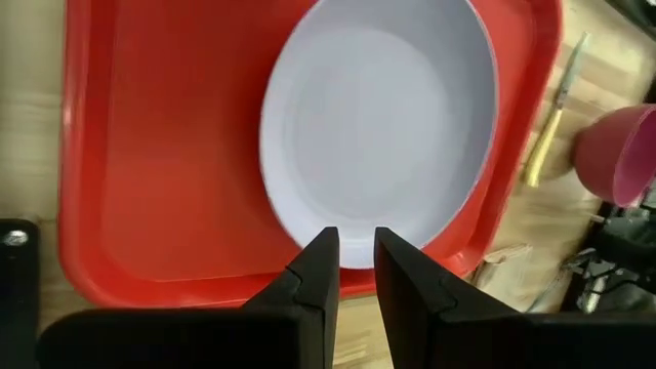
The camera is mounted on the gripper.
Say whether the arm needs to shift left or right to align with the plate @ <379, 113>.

right

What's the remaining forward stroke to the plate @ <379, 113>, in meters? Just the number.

0.216

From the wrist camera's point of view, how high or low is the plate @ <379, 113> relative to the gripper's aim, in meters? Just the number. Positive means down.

-0.015

